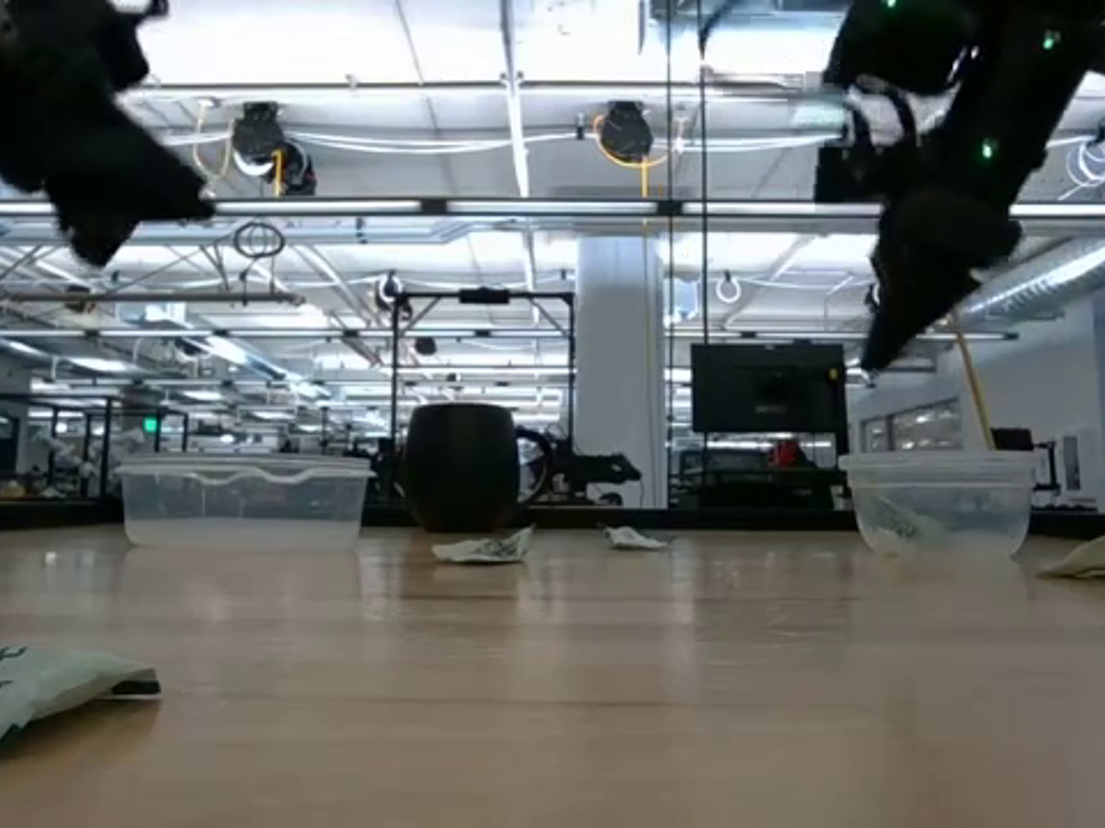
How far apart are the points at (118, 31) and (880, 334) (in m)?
0.462
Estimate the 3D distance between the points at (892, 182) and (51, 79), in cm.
43.6
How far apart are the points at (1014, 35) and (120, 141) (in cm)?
46.4
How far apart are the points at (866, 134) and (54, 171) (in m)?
0.441
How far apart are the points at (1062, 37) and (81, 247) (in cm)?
55.0
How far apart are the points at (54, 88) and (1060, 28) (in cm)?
50.0
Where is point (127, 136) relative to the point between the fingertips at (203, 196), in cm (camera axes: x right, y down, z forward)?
-2.7, -2.3, -2.3
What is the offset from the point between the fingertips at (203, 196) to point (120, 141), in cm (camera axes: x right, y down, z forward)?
-2.9, -2.0, -2.4
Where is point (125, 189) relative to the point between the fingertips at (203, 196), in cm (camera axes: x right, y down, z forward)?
-4.7, -0.7, 1.0
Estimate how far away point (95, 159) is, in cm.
36.0
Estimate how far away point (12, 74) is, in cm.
34.4
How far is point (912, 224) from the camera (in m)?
0.367
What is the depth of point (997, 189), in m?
0.412
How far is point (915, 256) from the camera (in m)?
0.413
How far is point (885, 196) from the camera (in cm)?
45.2
